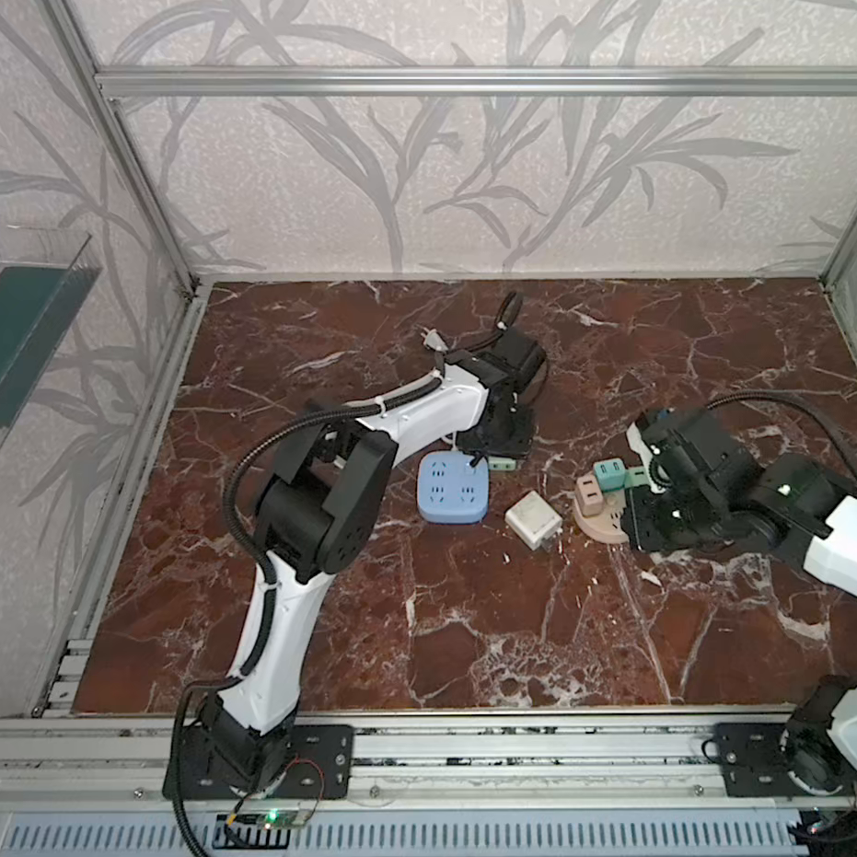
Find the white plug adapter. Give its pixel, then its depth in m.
(532, 516), 0.915 m
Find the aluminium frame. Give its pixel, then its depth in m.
(334, 764), 0.747 m
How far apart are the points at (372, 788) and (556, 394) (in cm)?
58.0
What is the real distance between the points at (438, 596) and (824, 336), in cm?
78.4
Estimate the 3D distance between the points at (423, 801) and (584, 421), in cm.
53.7
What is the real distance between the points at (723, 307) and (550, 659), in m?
0.681
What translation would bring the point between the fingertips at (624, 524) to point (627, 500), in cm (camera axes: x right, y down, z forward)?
-1.6, -5.0, -9.1
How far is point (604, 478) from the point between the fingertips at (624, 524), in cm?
12.4
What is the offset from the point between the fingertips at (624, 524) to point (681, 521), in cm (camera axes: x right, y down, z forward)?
2.6, -4.0, -13.6
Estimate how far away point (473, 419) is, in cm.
72.5
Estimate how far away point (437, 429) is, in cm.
66.4
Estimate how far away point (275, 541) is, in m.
0.595
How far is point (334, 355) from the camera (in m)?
1.133
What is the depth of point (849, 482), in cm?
53.5
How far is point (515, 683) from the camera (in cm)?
80.8
